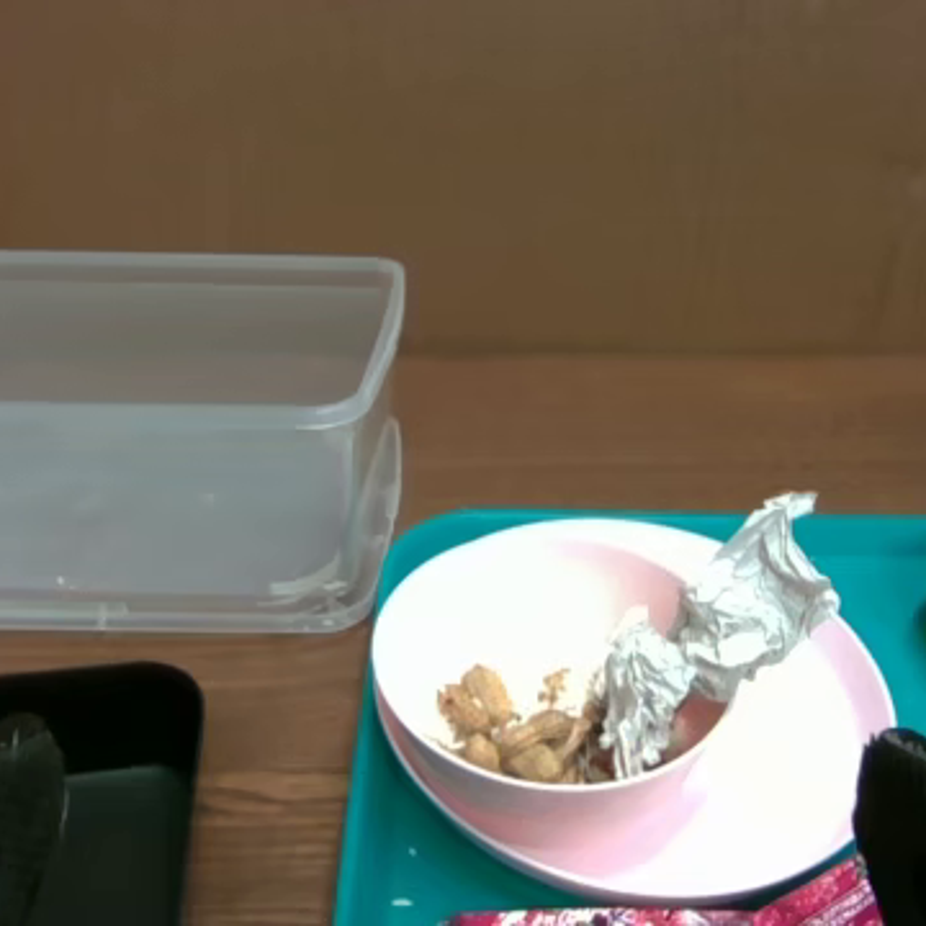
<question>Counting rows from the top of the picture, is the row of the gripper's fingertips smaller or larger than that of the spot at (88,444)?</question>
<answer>The row number is larger for the gripper's fingertips.</answer>
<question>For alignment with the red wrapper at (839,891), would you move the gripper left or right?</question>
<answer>Compared with the jaws, the red wrapper at (839,891) is off to the right.</answer>
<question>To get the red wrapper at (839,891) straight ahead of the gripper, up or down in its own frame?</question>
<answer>To aim directly at the red wrapper at (839,891), the end effector must shift, in its own frame, down.</answer>
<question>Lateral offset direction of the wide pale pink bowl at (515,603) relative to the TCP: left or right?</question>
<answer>In this image, the wide pale pink bowl at (515,603) sits on the gripper's right.</answer>
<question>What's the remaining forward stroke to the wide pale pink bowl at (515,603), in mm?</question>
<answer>The gripper's remaining advance to be level with the wide pale pink bowl at (515,603) is 203 mm.</answer>
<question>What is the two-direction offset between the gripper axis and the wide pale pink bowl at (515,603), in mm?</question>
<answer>The sideways and vertical offset from the gripper's axis to the wide pale pink bowl at (515,603) is 21 mm right and 123 mm down.</answer>
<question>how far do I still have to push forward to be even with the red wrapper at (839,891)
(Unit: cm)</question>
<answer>Ignoring sideways offset, the red wrapper at (839,891) is ahead of the fingertips along the gripper's pointing direction by 8.7 cm.</answer>
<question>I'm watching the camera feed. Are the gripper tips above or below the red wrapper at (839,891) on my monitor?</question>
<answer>In the picture, the gripper tips are above the red wrapper at (839,891).</answer>
